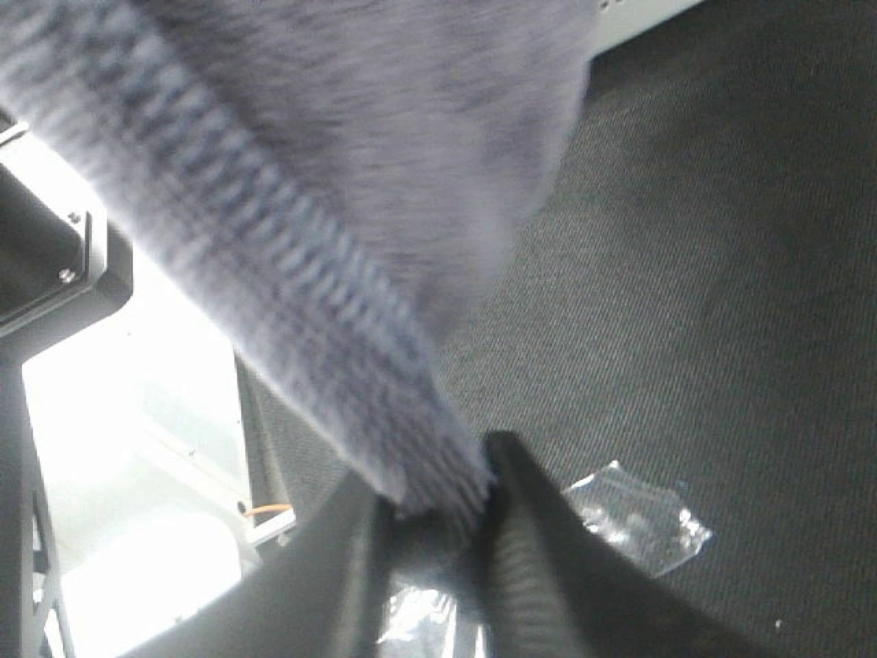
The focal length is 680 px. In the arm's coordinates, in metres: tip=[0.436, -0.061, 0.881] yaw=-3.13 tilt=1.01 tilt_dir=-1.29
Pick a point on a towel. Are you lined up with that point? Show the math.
Towel: at (276, 165)
Spot straight below the gripper: (440, 483)
Gap right in the image: about -0.002 m
Gap up in the image: about 0.028 m
Image right, in the arm's axes = (cos(yaw), sin(yaw)) = (cos(-3.13), sin(-3.13)) = (-1.000, -0.012)
Image up, in the arm's axes = (-sin(yaw), cos(yaw)) = (0.012, -1.000)
Move = gap right * image right + gap up * image up = -0.002 * (-1.000, -0.012) + 0.028 * (0.012, -1.000) = (0.002, -0.028) m
New position = tip + move = (0.436, -0.061) + (0.002, -0.028) = (0.438, -0.089) m
Distance to move = sqrt(0.002^2 + (-0.028)^2) = 0.028 m
Lined up (within 0.02 m)? 0.028 >= 0.02, so no
